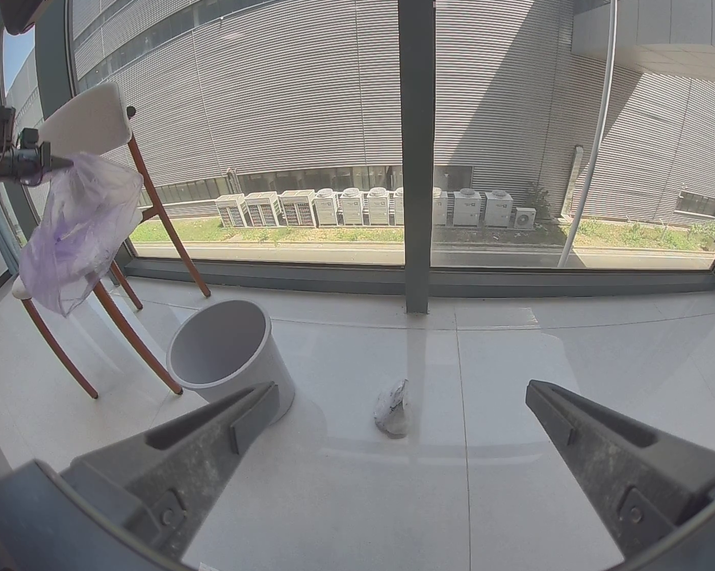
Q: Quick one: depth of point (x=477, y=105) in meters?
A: 0.551
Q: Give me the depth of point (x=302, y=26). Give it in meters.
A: 0.495
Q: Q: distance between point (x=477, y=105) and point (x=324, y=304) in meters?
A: 0.756
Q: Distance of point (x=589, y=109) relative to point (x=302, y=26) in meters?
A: 0.823
